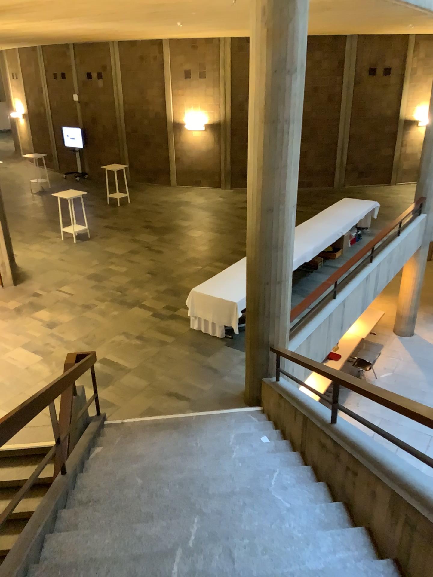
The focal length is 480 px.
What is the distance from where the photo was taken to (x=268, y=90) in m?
4.52

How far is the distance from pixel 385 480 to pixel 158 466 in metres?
2.09

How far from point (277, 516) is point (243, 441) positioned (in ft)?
4.92

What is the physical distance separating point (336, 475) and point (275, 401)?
1.56 m

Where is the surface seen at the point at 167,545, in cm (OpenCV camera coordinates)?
(-28, 151, 276)

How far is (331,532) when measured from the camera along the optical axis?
9.32 ft

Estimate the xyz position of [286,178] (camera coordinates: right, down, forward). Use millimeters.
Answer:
(699, -1029, 4746)

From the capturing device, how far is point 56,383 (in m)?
3.34

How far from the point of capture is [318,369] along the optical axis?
11.2ft

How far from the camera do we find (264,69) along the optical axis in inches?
176

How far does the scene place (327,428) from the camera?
11.5 ft

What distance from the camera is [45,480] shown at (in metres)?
3.47

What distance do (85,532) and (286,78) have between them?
405 cm

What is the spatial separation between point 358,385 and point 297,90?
3012 millimetres

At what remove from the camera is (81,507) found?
10.9ft

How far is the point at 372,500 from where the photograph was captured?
2.72 m

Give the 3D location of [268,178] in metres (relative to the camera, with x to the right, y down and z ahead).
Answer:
(0.53, -1.04, 4.79)
